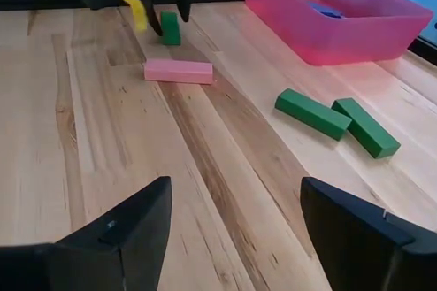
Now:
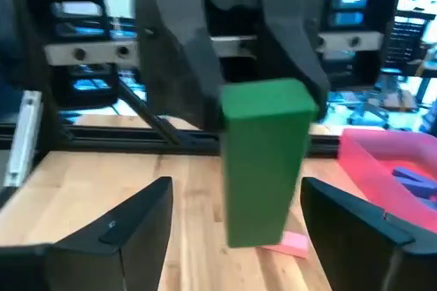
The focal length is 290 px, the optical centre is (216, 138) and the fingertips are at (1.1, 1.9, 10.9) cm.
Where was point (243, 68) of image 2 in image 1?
out of view
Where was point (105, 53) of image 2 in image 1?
out of view
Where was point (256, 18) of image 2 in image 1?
out of view
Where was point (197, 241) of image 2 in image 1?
[92, 85]
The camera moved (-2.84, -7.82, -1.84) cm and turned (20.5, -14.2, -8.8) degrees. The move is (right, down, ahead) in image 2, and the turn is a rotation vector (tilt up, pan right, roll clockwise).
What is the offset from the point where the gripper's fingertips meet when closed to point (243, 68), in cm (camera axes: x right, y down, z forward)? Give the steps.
Match in image 1: out of view, so can't triangulate
Depth by eye: about 15.4 cm
Right of the camera = (x - centre x) * depth / focal length = (243 - 216) * 15.4 / 290 = 1.4 cm
Down from the camera = (y - centre y) * depth / focal length = (68 - 138) * 15.4 / 290 = -3.7 cm
Offset = (right, down, depth) - fingertips = (1.4, -3.7, 15.4) - (1.1, 1.9, 10.9) = (0.3, -5.6, 4.5) cm
If I closed now, would that point be between the fingertips? no
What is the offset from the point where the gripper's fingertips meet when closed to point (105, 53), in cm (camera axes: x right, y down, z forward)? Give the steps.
Match in image 1: out of view, so can't triangulate
Depth by eye: about 13.8 cm
Right of the camera = (x - centre x) * depth / focal length = (105 - 216) * 13.8 / 290 = -5.3 cm
Down from the camera = (y - centre y) * depth / focal length = (53 - 138) * 13.8 / 290 = -4.0 cm
Offset = (right, down, depth) - fingertips = (-5.3, -4.0, 13.8) - (1.1, 1.9, 10.9) = (-6.4, -5.9, 2.9) cm
If I closed now, would that point be between the fingertips? no
